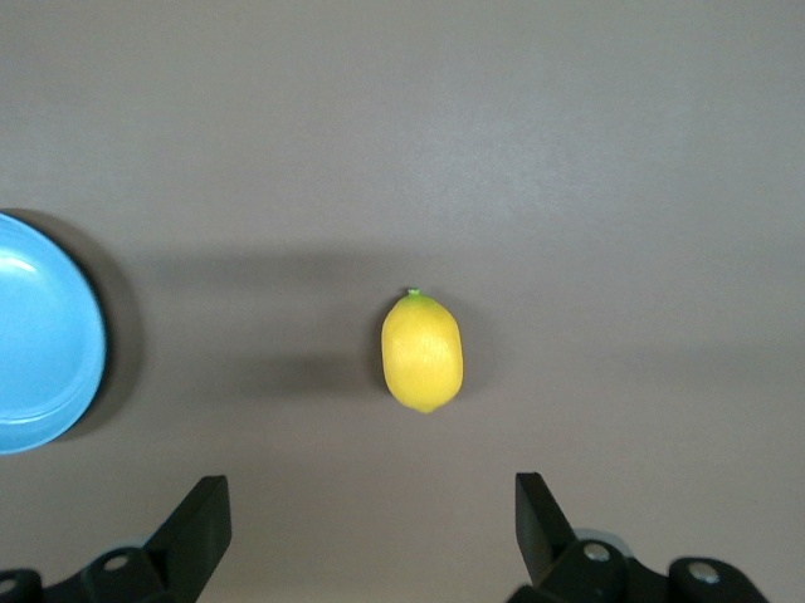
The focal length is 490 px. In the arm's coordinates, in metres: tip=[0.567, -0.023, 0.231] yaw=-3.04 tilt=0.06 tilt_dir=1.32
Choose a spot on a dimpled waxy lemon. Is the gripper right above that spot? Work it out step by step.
Dimpled waxy lemon: at (423, 363)
Spot straight below the gripper: (392, 343)
Gap right in the picture ≈ 0.021 m
Gap up in the picture ≈ -0.012 m
Picture right, in the arm's axes = (cos(yaw), sin(yaw)) = (cos(-3.04), sin(-3.04)) = (-0.995, -0.101)
Picture up, in the arm's axes = (-sin(yaw), cos(yaw)) = (0.101, -0.995)
Move = gap right · picture right + gap up · picture up = 0.021 · (-0.995, -0.101) + (-0.012) · (0.101, -0.995) = (-0.022, 0.010) m
Target = tip + move = (0.567, -0.023) + (-0.022, 0.010) = (0.545, -0.013) m
Distance to move = √((-0.022)² + 0.010²) = 0.024 m
Lined up (within 0.02 m)? 0.024 ≥ 0.02, so no
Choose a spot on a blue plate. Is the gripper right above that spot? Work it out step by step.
Blue plate: at (52, 319)
Spot straight below the gripper: (392, 343)
Gap right in the picture ≈ -0.275 m
Gap up in the picture ≈ 0.011 m
Picture right, in the arm's axes = (cos(yaw), sin(yaw)) = (cos(-3.04), sin(-3.04)) = (-0.995, -0.101)
Picture up, in the arm's axes = (-sin(yaw), cos(yaw)) = (0.101, -0.995)
Move = gap right · picture right + gap up · picture up = -0.275 · (-0.995, -0.101) + 0.011 · (0.101, -0.995) = (0.275, 0.017) m
Target = tip + move = (0.567, -0.023) + (0.275, 0.017) = (0.842, -0.006) m
Distance to move = √(0.275² + 0.017²) = 0.276 m
Lined up (within 0.02 m)? 0.276 ≥ 0.02, so no
